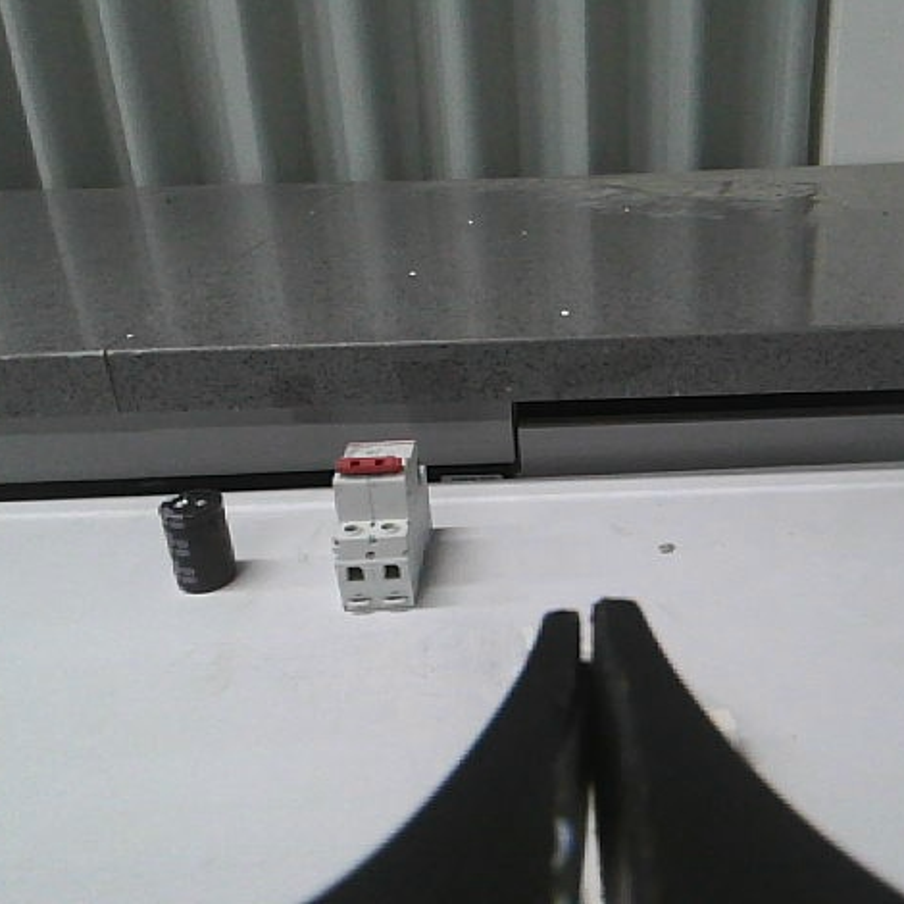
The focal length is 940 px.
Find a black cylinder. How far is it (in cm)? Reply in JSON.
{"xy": [195, 520], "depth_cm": 47.0}
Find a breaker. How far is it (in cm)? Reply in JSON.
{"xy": [383, 533], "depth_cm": 45.4}
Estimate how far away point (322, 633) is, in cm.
45.4
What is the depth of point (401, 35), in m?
1.09
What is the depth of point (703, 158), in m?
1.12
